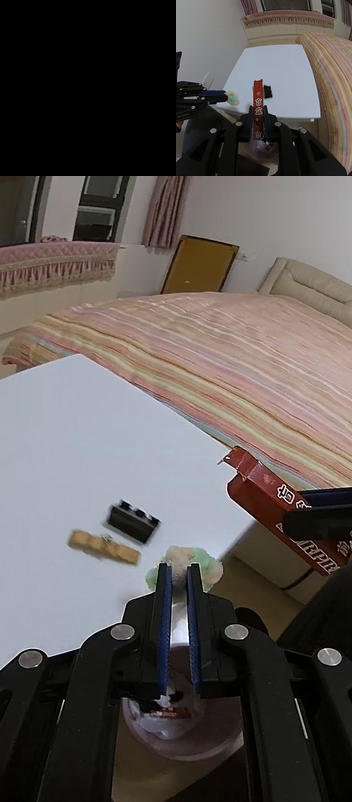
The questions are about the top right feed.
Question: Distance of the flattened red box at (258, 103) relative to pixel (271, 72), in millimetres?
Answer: 207 millimetres

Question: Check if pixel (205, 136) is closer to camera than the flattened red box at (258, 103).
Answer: yes

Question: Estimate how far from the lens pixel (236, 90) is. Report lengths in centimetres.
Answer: 29.2 centimetres

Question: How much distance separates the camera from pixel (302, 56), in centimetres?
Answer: 33.3 centimetres

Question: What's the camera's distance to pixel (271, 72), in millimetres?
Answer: 309 millimetres

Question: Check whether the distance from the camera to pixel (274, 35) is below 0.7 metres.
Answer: no

